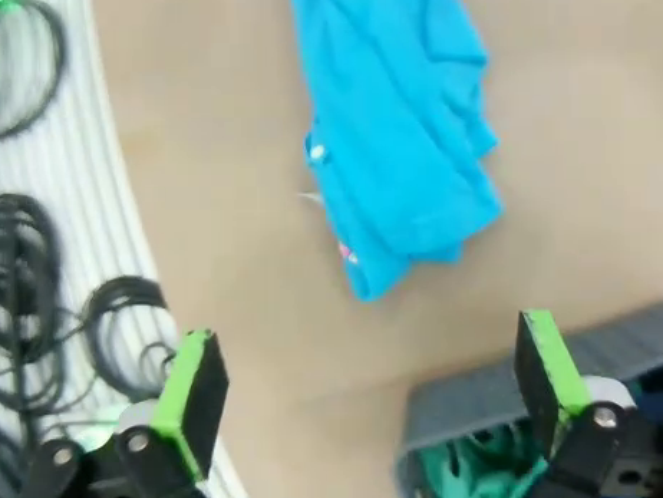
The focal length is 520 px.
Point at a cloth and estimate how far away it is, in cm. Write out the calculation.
Location: (392, 53)
Edges: (311, 100), (480, 83)
Size in pixels = sqrt((480 - 311)^2 + (100 - 83)^2) = 170 px
Physical size ≈ 14.2 cm
Depth = focal length * physical size / size in pixels = 520 * 14.2 / 170 = 43.4 cm
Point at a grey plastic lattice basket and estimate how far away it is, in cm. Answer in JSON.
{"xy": [454, 408], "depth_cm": 37.4}
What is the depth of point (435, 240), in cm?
41.4
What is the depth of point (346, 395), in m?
0.461
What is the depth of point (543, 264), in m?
0.454
